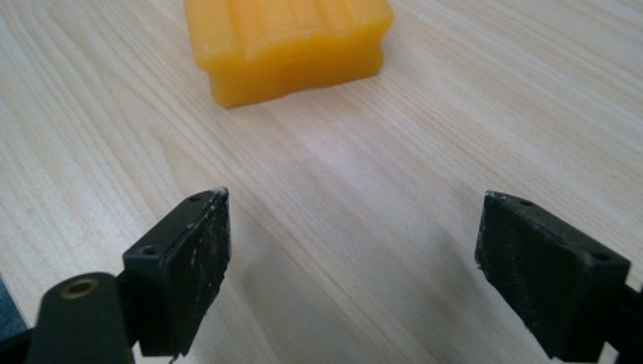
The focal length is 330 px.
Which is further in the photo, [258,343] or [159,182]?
[159,182]

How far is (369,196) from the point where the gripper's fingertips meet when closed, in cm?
1.1

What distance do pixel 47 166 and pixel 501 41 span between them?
0.196 metres

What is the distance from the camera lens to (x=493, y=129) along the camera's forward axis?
129mm

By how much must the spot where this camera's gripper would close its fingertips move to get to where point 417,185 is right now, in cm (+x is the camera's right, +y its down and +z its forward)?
(2.6, -0.5, 0.7)

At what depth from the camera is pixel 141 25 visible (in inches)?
6.16

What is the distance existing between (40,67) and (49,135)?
0.129ft

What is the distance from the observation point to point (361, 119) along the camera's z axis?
0.132 metres

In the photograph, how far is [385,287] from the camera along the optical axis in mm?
106

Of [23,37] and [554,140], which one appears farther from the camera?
[23,37]

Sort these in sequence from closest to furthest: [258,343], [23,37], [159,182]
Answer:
[258,343] < [159,182] < [23,37]

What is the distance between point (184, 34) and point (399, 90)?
0.337 feet

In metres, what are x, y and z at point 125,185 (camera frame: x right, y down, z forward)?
(-0.073, 0.002, 0.123)

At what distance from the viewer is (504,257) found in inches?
3.14

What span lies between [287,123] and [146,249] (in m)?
0.081

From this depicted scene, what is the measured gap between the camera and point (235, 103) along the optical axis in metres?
0.131

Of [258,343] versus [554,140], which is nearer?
[258,343]

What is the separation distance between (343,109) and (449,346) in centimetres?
9.1

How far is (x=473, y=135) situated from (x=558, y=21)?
7.8 cm

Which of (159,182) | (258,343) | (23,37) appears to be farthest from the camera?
(23,37)

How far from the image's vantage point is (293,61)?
117 millimetres

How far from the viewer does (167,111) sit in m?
0.136

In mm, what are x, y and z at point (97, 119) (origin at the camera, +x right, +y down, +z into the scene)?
(-92, -26, 135)

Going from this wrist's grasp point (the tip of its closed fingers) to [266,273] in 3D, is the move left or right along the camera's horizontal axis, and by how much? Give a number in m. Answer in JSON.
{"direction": "left", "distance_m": 0.027}

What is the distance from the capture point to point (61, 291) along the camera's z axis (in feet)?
0.187

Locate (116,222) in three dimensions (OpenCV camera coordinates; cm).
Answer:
(-7.3, 1.5, 11.7)

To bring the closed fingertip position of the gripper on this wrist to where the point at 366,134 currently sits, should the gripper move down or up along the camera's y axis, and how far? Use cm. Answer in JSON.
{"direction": "up", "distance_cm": 2.5}
